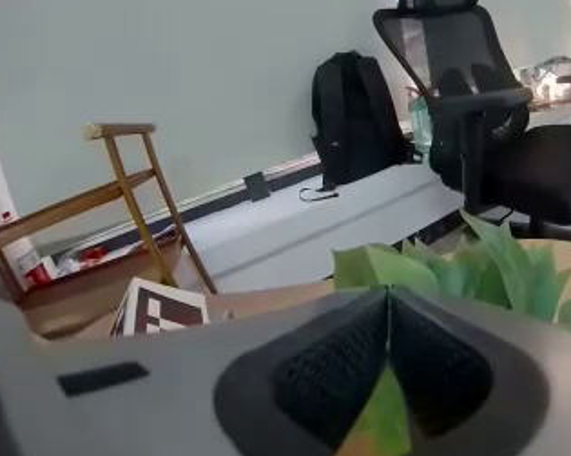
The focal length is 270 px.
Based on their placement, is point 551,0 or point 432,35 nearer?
point 432,35

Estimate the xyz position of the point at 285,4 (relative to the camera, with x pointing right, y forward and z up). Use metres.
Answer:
(-0.065, 0.882, 0.854)

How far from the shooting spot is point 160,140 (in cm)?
105.0

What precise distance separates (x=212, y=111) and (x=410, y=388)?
3.642ft

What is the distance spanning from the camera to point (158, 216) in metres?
1.16

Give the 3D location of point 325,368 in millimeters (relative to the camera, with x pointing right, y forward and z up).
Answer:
(10, 84, -43)

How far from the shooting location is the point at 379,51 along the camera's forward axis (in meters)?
0.99

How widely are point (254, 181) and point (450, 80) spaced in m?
0.85

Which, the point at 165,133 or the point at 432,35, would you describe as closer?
the point at 432,35

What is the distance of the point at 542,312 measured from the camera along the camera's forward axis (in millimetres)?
139

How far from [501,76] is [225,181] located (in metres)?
1.17

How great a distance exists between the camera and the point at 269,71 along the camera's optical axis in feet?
3.25

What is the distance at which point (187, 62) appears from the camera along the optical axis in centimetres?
94.6

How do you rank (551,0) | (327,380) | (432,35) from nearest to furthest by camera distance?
(327,380) → (432,35) → (551,0)

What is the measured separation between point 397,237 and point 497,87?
2.400 ft

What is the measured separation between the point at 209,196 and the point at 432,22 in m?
1.11

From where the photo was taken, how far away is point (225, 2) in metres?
0.86

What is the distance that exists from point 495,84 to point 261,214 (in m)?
1.01

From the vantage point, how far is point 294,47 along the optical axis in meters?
0.96

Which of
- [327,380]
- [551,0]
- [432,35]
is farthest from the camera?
[551,0]

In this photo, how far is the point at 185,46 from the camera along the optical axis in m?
0.92

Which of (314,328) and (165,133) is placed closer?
(314,328)

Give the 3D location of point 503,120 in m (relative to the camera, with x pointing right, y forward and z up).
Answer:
(0.758, 0.714, 0.360)
